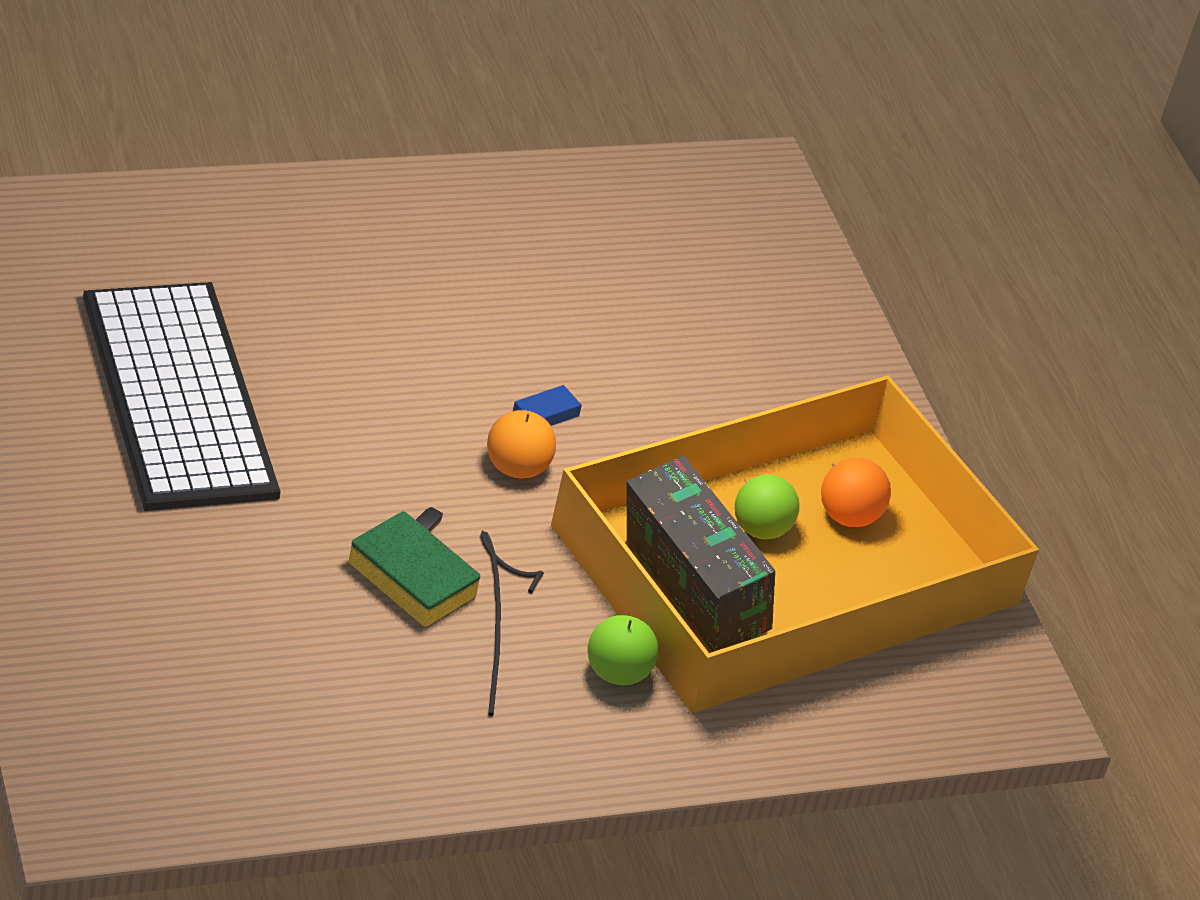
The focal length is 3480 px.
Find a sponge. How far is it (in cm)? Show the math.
Pixel: (414, 568)
Opposite edges: (370, 530), (459, 606)
Size in pixels = sqrt((459 - 370)^2 + (606 - 530)^2) = 117 px
True size ≈ 11.2 cm
Depth = focal length * true size / size in pixels = 3480 * 11.2 / 117 = 333.1 cm
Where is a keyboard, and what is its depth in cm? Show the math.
Pixel: (180, 396)
Opposite edges: (116, 413), (242, 377)
Size in pixels = sqrt((242 - 116)^2 + (413 - 377)^2) = 131 px
True size ≈ 13.2 cm
Depth = focal length * true size / size in pixels = 3480 * 13.2 / 131 = 350.7 cm
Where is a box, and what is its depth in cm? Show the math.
Pixel: (700, 554)
Opposite edges: (639, 475), (760, 633)
Size in pixels = sqrt((760 - 639)^2 + (633 - 475)^2) = 199 px
True size ≈ 18.7 cm
Depth = focal length * true size / size in pixels = 3480 * 18.7 / 199 = 327.0 cm
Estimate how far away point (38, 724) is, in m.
3.040
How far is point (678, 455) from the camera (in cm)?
335.7
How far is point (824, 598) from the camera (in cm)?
331.9
